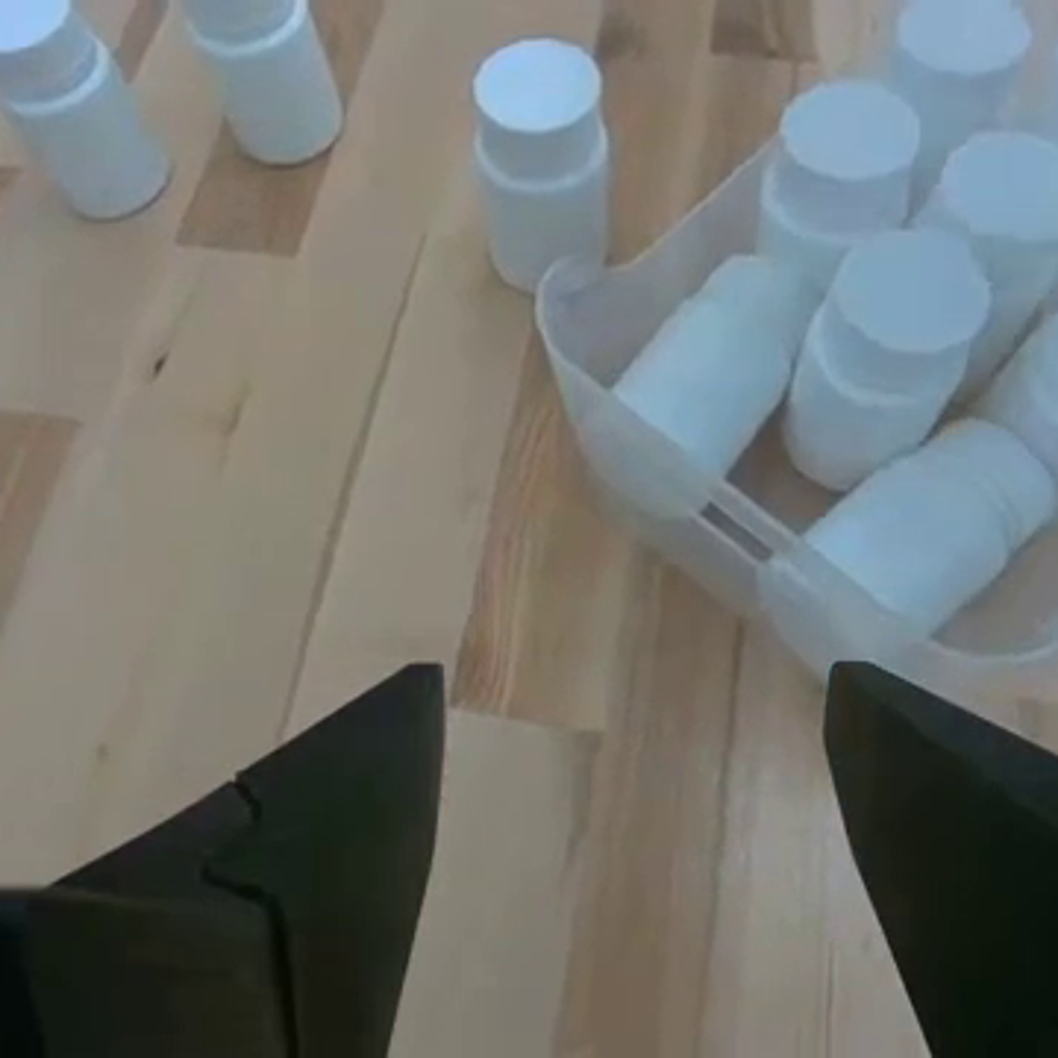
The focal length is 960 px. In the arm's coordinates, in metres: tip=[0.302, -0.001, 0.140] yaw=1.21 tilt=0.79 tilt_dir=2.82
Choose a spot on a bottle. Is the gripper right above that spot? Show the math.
Bottle: at (63, 98)
Going straight down, the gripper lands at: (609, 853)
Error right in the picture ≈ -0.169 m
Error up in the picture ≈ 0.221 m
Picture right, in the arm's axes = (cos(yaw), sin(yaw)) = (cos(1.21), sin(1.21)) = (0.353, 0.936)
Picture up, in the arm's axes = (-sin(yaw), cos(yaw)) = (-0.936, 0.353)
Move = error right × picture right + error up × picture up = -0.169 × (0.353, 0.936) + 0.221 × (-0.936, 0.353) = (-0.267, -0.080) m
Goal = tip + move = (0.302, -0.001) + (-0.267, -0.080) = (0.035, -0.081) m
Distance to move = √((-0.267)² + (-0.080)²) = 0.279 m
Lined up (within 0.02 m)? 0.279 ≥ 0.02, so no
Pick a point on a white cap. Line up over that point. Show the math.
White cap: at (539, 74)
Going straight down, the gripper lands at: (609, 853)
Error right in the picture ≈ -0.017 m
Error up in the picture ≈ 0.199 m
Picture right, in the arm's axes = (cos(yaw), sin(yaw)) = (cos(1.21), sin(1.21)) = (0.353, 0.936)
Picture up, in the arm's axes = (-sin(yaw), cos(yaw)) = (-0.936, 0.353)
Move = error right × picture right + error up × picture up = -0.017 × (0.353, 0.936) + 0.199 × (-0.936, 0.353) = (-0.192, 0.054) m
Goal = tip + move = (0.302, -0.001) + (-0.192, 0.054) = (0.110, 0.053) m
Distance to move = √((-0.192)² + 0.054²) = 0.199 m
Lined up before the move (within 0.02 m)? 0.199 ≥ 0.02, so no
